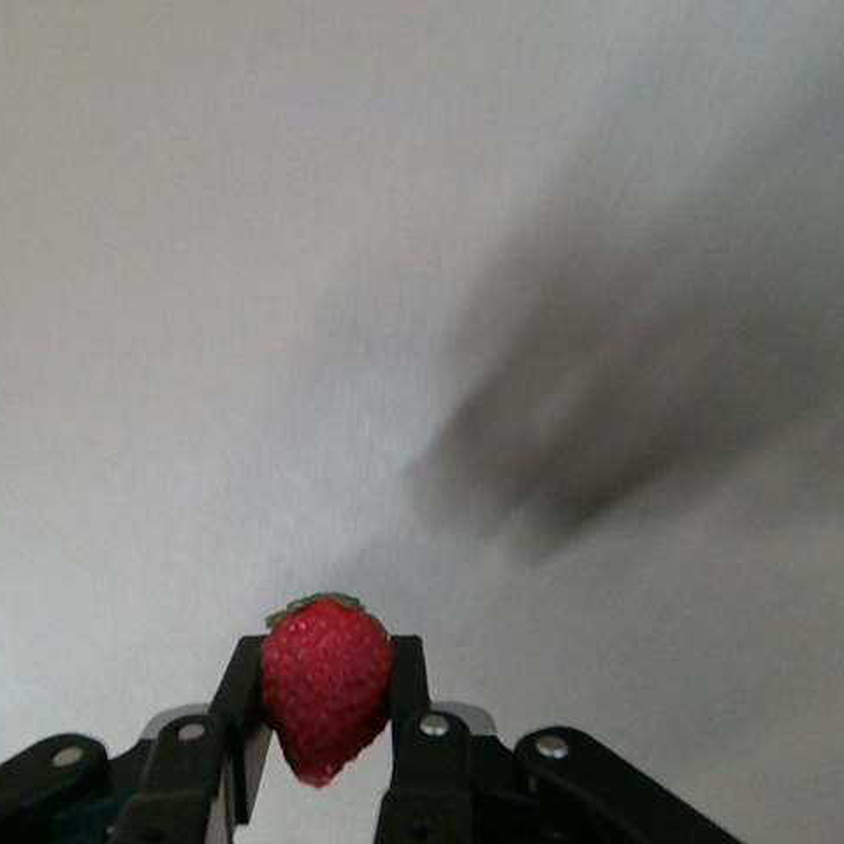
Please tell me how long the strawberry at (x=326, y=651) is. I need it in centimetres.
Approximately 4 cm.

